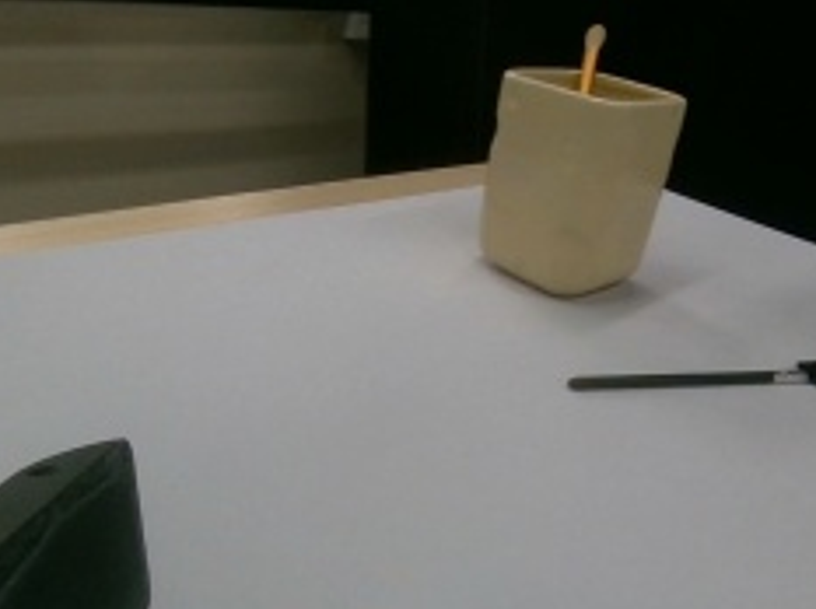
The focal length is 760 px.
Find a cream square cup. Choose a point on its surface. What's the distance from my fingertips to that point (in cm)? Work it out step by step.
Where the fingertips would meet: at (497, 461), depth: about 11.2 cm
Cream square cup: at (583, 145), depth: about 38.8 cm
Forward = object depth - fingertip depth = 38.8 - 11.2 = 27.6 cm
Right of the fingertips: about 7.0 cm
Down from the fingertips: about -14.6 cm
Total distance = sqrt(forward^2 + right^2 + down^2) = sqrt(27.6^2 + 7.0^2 + (-14.6)^2) = 32.0 cm
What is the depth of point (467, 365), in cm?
35.8
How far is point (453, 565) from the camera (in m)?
0.246
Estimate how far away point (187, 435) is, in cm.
28.5
